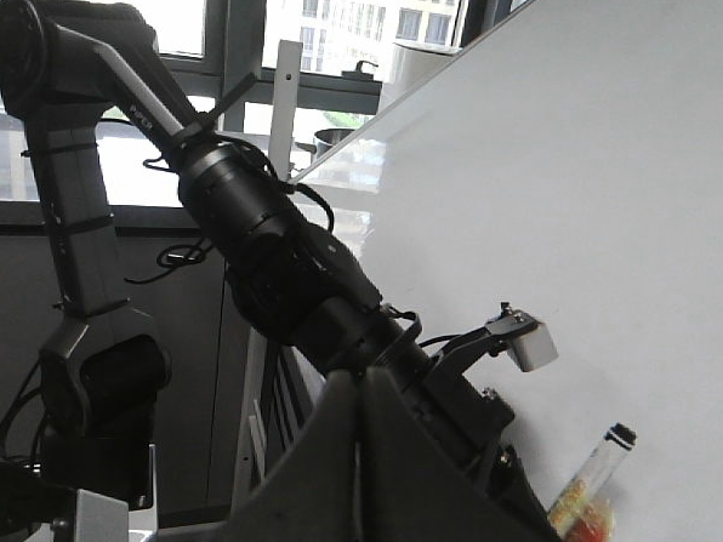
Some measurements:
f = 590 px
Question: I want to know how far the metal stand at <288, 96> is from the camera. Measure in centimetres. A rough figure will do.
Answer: Around 96 centimetres

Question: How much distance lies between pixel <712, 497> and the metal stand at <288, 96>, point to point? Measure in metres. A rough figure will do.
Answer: Around 0.81 metres

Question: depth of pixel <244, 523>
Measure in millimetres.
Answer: Around 68 millimetres

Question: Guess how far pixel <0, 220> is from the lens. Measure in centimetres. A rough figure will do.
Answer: Around 93 centimetres

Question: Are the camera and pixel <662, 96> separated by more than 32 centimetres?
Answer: Yes

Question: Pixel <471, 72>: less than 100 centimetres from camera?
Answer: Yes

